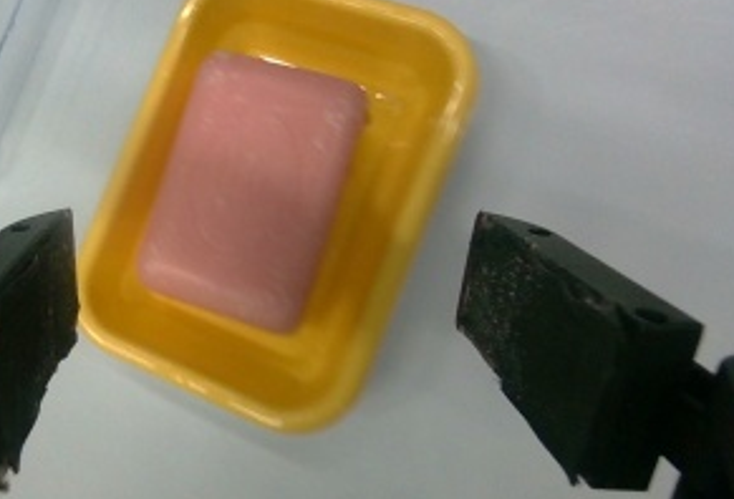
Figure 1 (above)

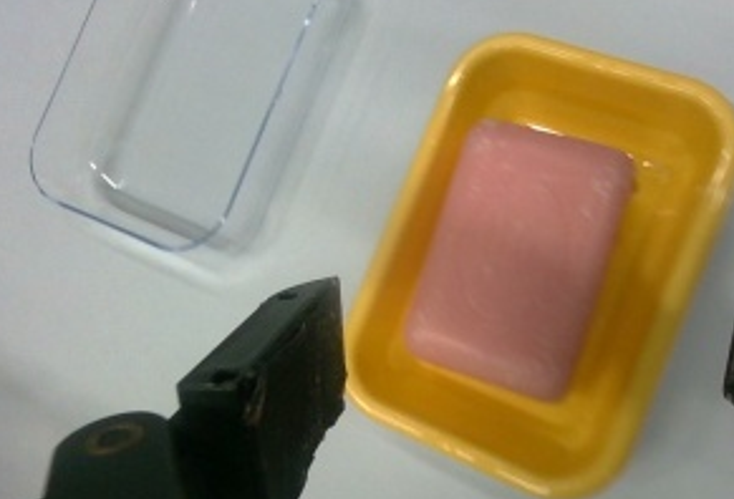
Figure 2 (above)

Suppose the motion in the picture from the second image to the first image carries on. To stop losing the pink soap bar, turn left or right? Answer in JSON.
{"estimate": "left"}
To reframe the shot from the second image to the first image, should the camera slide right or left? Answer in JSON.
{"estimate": "right"}
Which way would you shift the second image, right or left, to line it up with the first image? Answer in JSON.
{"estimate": "left"}
